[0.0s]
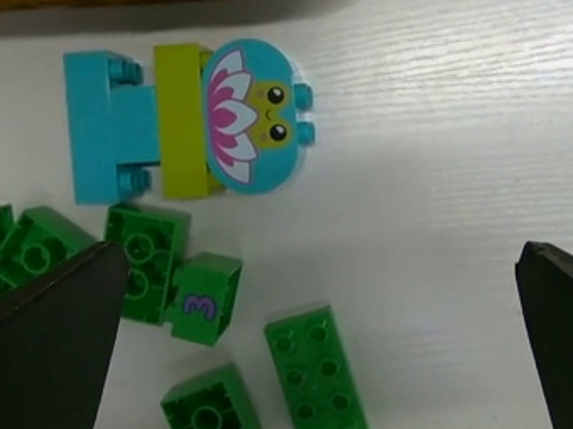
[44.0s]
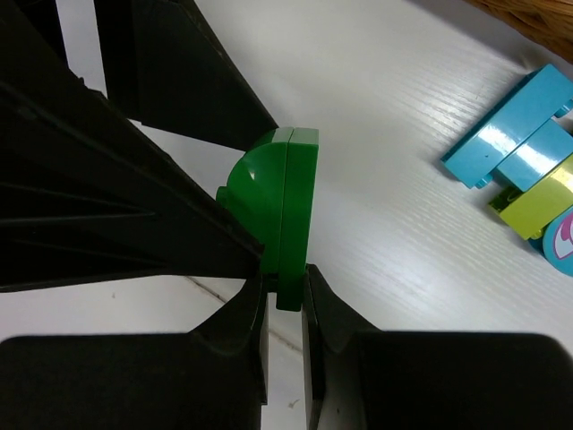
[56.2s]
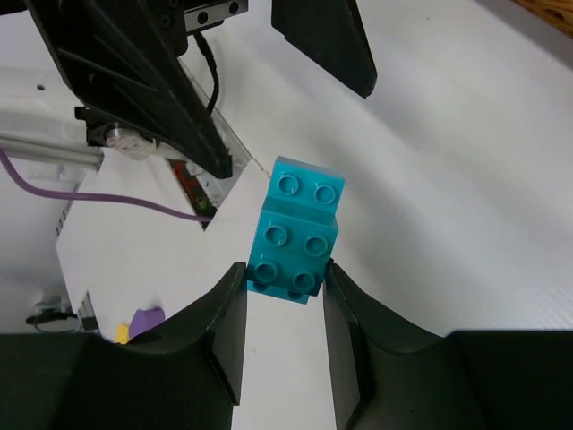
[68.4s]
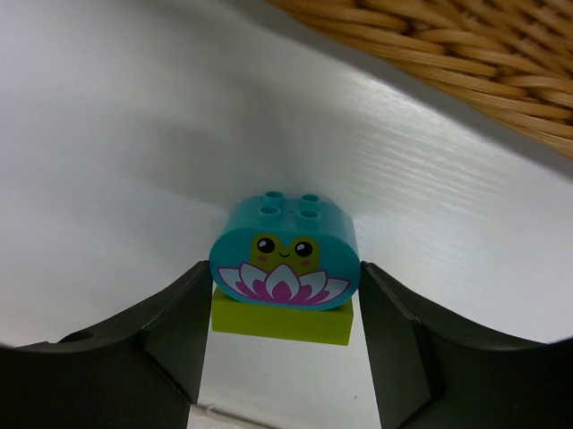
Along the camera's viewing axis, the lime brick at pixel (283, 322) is 0.155 m out.
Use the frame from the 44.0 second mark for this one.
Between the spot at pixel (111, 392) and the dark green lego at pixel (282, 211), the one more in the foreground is the spot at pixel (111, 392).
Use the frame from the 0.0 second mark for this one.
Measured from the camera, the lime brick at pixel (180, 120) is 0.272 m away.
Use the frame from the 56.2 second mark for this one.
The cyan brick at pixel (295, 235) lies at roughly 0.137 m from the camera.
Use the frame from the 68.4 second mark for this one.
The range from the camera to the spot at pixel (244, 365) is 0.225 m.
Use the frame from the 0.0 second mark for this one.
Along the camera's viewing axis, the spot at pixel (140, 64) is 0.303 m out.
